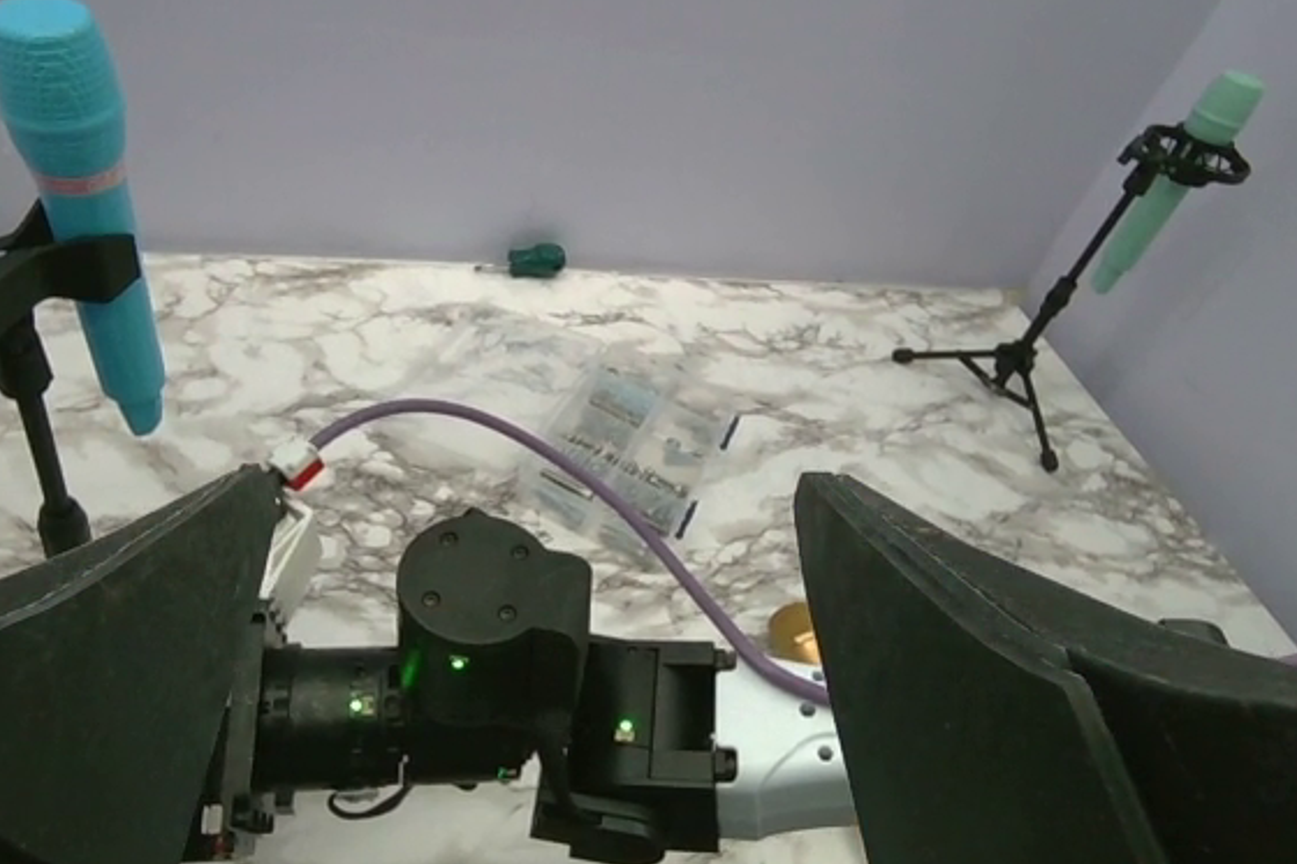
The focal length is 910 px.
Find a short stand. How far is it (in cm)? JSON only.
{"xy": [1166, 151], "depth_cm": 82.7}
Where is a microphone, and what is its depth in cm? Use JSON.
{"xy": [54, 79], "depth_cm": 33.6}
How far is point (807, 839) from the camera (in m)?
0.590
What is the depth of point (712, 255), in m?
1.037
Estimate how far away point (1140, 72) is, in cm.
97.7
